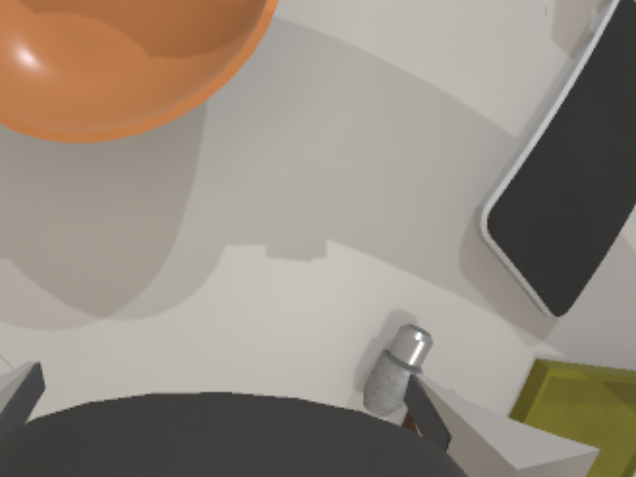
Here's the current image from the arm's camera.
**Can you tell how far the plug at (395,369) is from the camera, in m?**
0.161

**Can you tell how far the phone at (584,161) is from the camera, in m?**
0.173

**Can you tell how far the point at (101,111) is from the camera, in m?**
0.118

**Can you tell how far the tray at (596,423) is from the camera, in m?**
0.223

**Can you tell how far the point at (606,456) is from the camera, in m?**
0.237

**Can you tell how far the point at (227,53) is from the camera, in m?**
0.119

